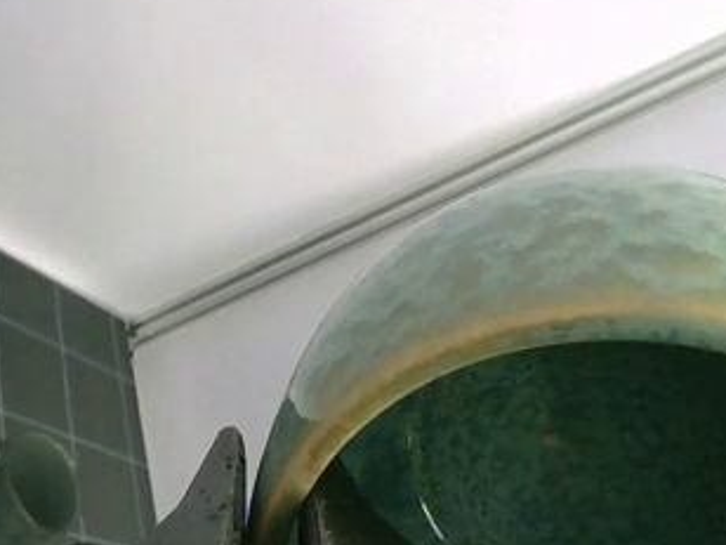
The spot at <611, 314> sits 4 inches from the camera.
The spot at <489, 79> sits 39 inches from the camera.
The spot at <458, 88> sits 39 inches from the camera.
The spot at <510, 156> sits 42 inches from the camera.
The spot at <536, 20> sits 36 inches from the camera.
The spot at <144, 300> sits 45 inches from the camera.
